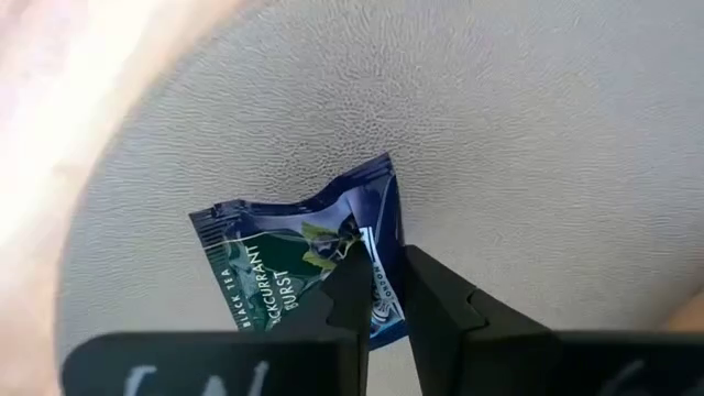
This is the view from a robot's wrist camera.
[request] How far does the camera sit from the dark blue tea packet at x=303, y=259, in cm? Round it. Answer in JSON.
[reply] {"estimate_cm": 11}
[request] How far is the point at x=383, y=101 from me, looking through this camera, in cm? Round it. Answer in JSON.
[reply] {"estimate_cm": 12}
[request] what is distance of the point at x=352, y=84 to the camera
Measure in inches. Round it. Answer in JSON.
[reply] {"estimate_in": 5}
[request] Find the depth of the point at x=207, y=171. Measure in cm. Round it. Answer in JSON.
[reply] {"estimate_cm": 13}
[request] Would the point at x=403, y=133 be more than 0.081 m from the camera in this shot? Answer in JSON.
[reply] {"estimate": true}
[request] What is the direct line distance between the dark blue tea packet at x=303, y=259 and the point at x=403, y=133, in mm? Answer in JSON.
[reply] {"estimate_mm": 54}
